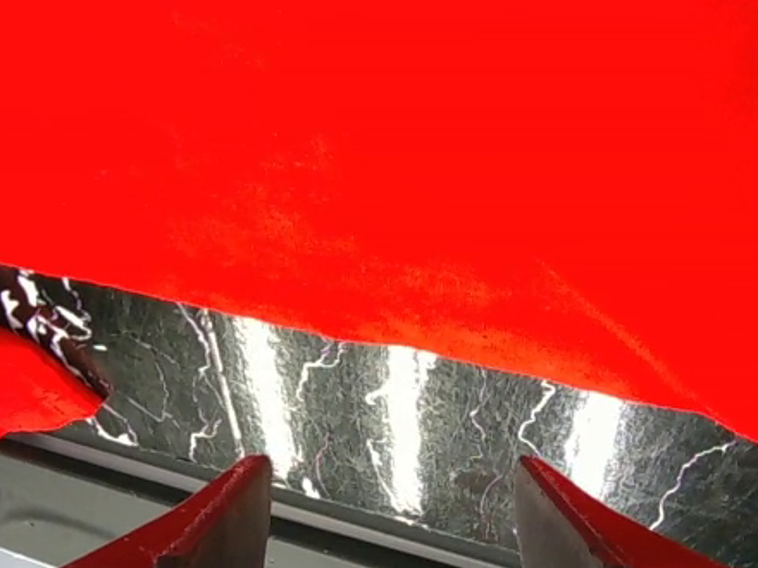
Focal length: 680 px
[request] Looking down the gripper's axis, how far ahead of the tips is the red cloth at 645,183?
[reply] 6 cm.
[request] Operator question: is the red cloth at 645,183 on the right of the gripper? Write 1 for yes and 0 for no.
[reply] 1
